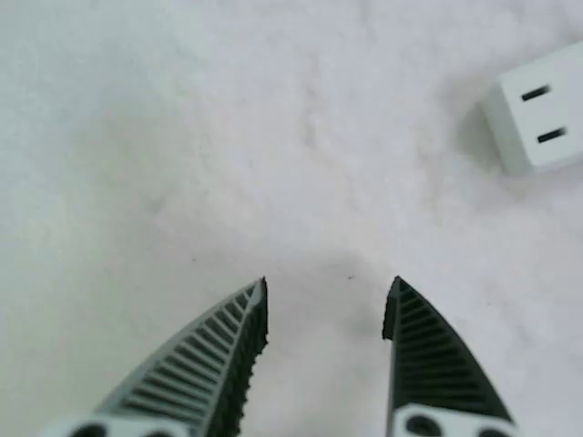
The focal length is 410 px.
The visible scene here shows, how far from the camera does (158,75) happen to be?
0.163 metres

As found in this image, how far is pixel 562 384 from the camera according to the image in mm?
126

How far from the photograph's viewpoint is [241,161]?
15.4 cm

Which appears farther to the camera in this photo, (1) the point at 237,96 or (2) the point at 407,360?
(1) the point at 237,96

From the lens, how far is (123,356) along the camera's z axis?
17.1cm

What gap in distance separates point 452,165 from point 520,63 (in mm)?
36

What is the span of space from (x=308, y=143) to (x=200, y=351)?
8.2 cm

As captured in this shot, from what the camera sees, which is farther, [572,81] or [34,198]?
[34,198]

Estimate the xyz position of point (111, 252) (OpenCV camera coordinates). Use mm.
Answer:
(-75, 14, 171)

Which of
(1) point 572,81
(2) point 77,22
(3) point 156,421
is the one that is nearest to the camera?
(3) point 156,421

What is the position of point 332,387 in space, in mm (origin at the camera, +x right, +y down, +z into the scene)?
(14, 60, 146)

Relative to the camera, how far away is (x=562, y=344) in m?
0.126

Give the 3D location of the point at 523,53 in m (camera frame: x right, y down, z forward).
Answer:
(0.071, -0.051, 0.127)

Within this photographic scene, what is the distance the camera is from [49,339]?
18.1 centimetres

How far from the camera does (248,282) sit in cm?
15.4

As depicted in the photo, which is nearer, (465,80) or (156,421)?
(156,421)

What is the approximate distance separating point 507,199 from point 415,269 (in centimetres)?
3.6

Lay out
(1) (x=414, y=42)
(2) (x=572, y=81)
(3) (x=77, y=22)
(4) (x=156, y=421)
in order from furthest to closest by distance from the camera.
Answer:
(3) (x=77, y=22) → (1) (x=414, y=42) → (2) (x=572, y=81) → (4) (x=156, y=421)

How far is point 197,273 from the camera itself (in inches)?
6.32

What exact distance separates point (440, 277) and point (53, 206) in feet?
0.526

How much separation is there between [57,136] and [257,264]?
0.105 meters

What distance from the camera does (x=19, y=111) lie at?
7.21 inches

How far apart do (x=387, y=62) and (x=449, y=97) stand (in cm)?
2.4
